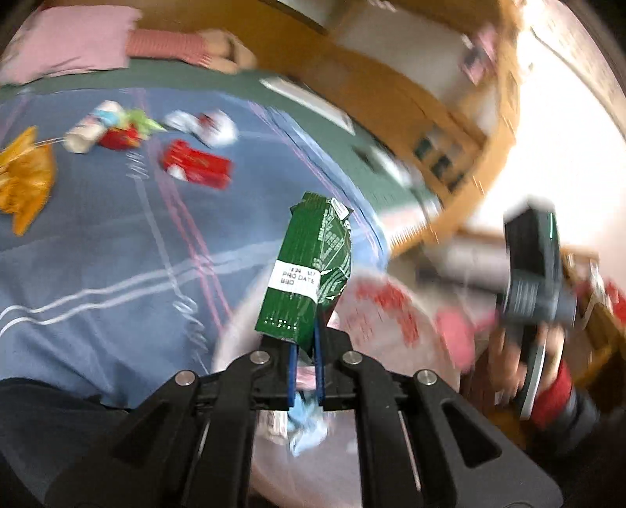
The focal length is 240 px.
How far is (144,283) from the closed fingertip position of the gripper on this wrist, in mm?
156

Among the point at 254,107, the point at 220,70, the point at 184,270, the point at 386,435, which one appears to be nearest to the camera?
the point at 386,435

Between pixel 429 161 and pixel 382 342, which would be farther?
pixel 429 161

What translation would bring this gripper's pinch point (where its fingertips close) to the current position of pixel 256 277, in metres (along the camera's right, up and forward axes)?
(-0.051, 0.007, 0.131)

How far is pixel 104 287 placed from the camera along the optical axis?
0.159 m

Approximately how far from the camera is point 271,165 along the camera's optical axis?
439mm

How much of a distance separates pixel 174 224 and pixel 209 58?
1000 mm

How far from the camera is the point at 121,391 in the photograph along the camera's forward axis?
13.2cm

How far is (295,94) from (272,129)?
2.263 feet

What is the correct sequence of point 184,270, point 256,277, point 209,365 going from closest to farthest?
point 209,365 < point 184,270 < point 256,277

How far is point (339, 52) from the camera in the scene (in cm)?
124.1

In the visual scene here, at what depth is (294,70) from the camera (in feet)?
4.749

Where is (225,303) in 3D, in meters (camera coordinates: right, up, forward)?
(-0.076, -0.051, 0.226)

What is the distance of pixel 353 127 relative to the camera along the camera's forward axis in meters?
1.150

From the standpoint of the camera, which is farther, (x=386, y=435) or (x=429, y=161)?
(x=429, y=161)

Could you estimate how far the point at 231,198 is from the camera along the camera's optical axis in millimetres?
320

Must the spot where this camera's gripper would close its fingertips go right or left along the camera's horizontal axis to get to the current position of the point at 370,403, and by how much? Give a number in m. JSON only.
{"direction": "right", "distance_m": 0.019}

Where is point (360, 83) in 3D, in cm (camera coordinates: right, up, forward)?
(36.7, 107.1, 122.0)

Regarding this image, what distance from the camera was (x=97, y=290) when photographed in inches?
5.99

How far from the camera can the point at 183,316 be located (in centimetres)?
19.3

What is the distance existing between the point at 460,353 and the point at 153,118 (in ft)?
5.045

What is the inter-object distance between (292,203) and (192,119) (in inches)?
9.32

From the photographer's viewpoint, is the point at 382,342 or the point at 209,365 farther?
the point at 382,342

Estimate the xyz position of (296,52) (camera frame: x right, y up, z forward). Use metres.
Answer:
(-0.048, 1.451, 1.301)

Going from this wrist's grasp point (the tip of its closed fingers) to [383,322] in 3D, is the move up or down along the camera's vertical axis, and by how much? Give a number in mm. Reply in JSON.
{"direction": "down", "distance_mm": 60}

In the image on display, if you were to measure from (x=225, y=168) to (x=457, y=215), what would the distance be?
74.5 cm

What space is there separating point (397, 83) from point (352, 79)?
0.329 meters
